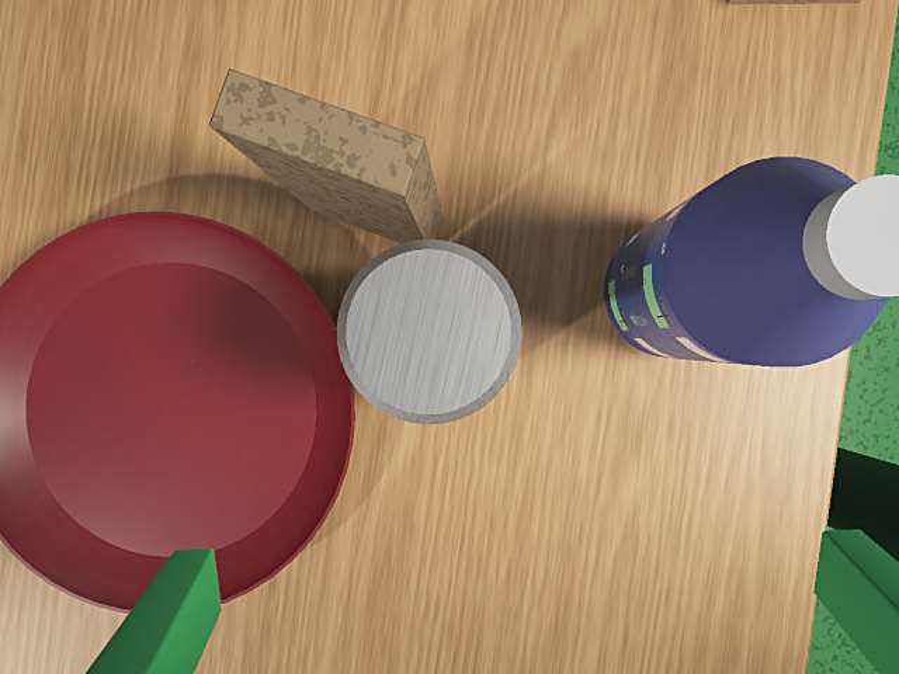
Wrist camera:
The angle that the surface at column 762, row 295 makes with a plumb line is 29 deg.
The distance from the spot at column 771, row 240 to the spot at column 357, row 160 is 12.4cm.
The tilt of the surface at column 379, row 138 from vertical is 90 deg.
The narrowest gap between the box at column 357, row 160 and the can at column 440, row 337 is 0.9cm.
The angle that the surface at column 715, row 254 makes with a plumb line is 29 deg.
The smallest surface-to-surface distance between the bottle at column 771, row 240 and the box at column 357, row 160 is 8.8cm.
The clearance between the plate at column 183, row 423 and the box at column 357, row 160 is 2.7cm.
